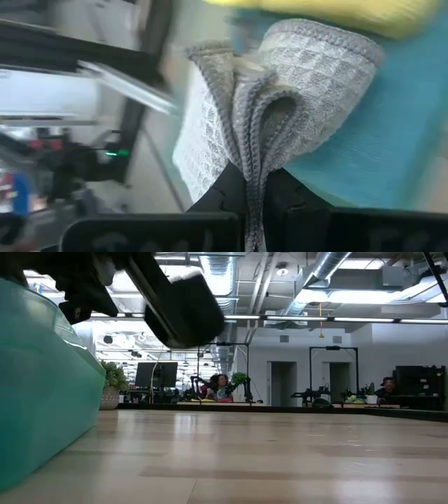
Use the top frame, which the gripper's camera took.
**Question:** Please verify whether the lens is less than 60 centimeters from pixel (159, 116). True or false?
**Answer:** True

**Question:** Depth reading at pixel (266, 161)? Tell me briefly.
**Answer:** Looking through the camera, pixel (266, 161) is about 8.5 centimeters away.

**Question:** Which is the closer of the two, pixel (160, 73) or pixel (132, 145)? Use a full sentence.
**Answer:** Between pixel (160, 73) and pixel (132, 145), the one closer to the camera is pixel (160, 73).

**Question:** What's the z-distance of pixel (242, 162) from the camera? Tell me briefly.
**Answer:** The camera depth at pixel (242, 162) is 8.4 centimeters.

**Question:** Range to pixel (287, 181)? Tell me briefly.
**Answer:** Pixel (287, 181) appears at a camera distance of 7.8 centimeters.

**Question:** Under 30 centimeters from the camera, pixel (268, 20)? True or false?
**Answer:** True

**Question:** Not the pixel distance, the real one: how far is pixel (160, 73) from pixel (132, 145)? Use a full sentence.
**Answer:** The direct distance between pixel (160, 73) and pixel (132, 145) works out to 18.2 centimeters.

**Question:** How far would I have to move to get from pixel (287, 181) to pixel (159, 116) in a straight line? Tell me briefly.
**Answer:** Pixel (287, 181) and pixel (159, 116) sit about 32.8 centimeters from each other.

